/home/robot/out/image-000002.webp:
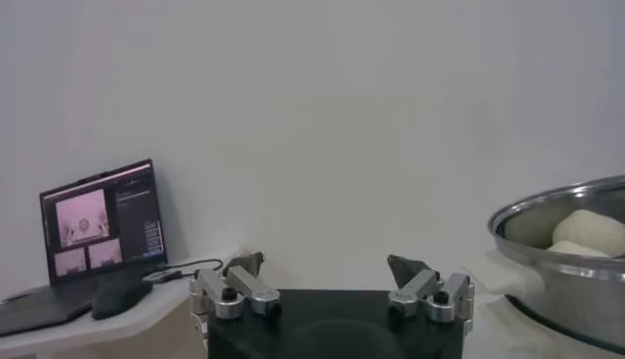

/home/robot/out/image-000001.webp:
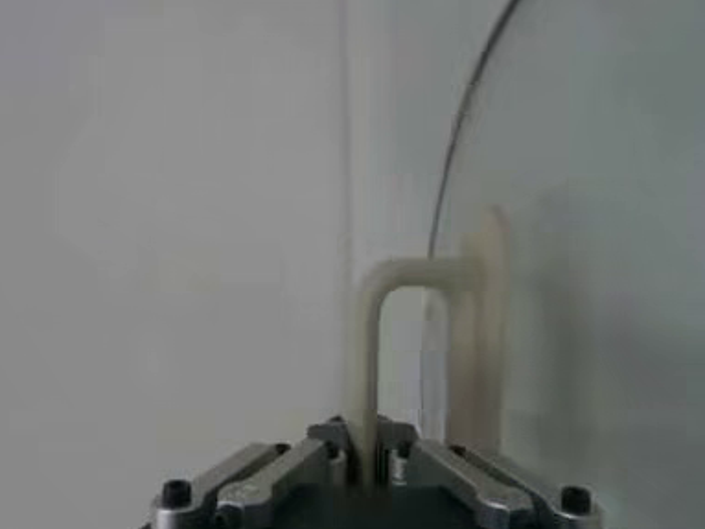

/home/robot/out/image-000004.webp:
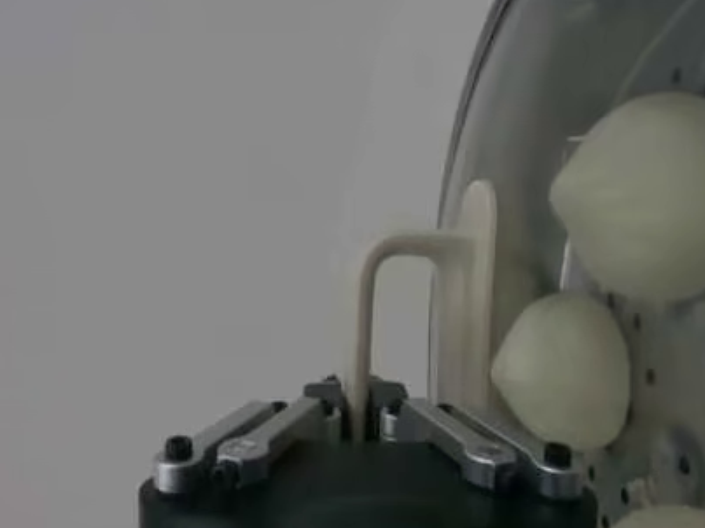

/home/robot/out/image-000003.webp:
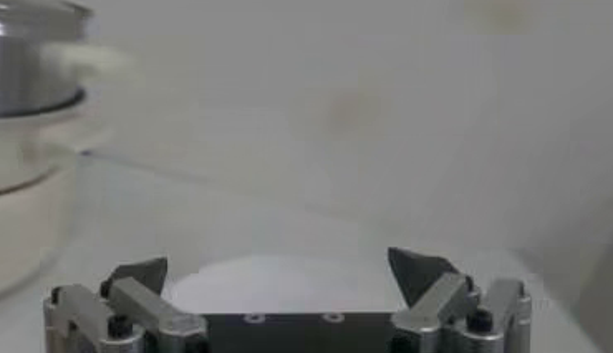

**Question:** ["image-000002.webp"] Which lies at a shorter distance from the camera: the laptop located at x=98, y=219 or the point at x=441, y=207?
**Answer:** The point at x=441, y=207.

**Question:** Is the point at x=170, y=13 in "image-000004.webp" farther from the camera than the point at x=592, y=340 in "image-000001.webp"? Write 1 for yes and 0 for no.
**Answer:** 1

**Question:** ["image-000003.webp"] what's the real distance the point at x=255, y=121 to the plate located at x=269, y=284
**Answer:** 29.5cm.

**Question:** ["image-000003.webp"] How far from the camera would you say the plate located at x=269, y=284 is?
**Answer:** 50.3cm.

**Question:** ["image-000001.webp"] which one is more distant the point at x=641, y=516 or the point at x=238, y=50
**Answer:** The point at x=238, y=50.

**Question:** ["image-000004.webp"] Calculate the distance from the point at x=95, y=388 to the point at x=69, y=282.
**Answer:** 10.0cm.

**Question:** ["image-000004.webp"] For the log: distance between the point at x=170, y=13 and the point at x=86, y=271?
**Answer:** 24.5cm.

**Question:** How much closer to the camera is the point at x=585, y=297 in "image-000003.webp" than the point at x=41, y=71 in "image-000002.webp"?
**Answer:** 13.7cm.

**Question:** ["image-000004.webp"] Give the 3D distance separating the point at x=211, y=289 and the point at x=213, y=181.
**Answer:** 9.7cm.

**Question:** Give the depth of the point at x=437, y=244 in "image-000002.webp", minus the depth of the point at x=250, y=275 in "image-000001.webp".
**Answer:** 12.1cm.

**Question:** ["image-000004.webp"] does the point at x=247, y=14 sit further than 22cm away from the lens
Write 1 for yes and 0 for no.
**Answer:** 1

